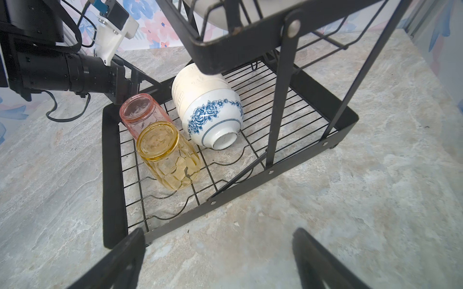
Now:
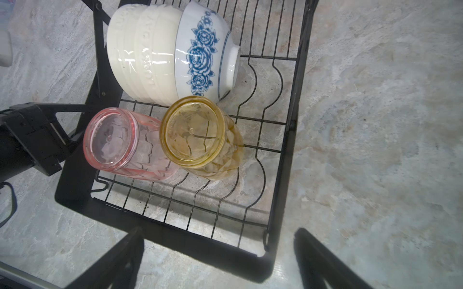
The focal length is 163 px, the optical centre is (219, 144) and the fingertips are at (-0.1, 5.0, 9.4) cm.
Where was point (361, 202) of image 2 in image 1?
[304, 217]
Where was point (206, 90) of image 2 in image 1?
[194, 133]
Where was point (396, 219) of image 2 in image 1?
[331, 231]
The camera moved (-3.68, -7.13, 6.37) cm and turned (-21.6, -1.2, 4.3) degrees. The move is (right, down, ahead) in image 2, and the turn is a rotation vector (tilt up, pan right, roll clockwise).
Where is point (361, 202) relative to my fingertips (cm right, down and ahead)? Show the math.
In image 1: (304, 217)
Lens distortion: small
Without the rotation = (304, 217) rotated by (21.6, 1.2, -4.3) degrees = (304, 146)
Parallax in x = 304 - 361 = -57 px
Pixels from centre = 304 - 219 = 85 px
Depth = (focal length * move right - pixels from centre * move ahead) / parallax = (163 * (-3.68) - 85 * 6.37) / (-57) = (-599.84 - 541.45) / (-57) = -1141.29 / (-57) = 20.0 cm
Right of the camera: about 17.7 cm
Down from the camera: about 6.7 cm
From the fingertips = (right, down, depth) - fingertips = (17.7, 6.7, 20.0) - (-0.1, 5.0, 9.4) = (17.8, 1.7, 10.6) cm
Is that point where the fingertips would close? no
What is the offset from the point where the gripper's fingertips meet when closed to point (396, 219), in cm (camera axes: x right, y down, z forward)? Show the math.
In image 1: (331, 231)
Lens distortion: small
Without the rotation = (331, 231) rotated by (21.6, 1.2, -4.3) degrees = (327, 156)
Parallax in x = 327 - 396 = -69 px
Pixels from centre = 327 - 219 = 108 px
Depth = (focal length * move right - pixels from centre * move ahead) / parallax = (163 * (-3.68) - 108 * 6.37) / (-69) = (-599.84 - 687.96) / (-69) = -1287.8 / (-69) = 18.7 cm
Right of the camera: about 20.6 cm
Down from the camera: about 8.1 cm
From the fingertips = (right, down, depth) - fingertips = (20.6, 8.1, 18.7) - (-0.1, 5.0, 9.4) = (20.7, 3.1, 9.3) cm
Is that point where the fingertips would close? no
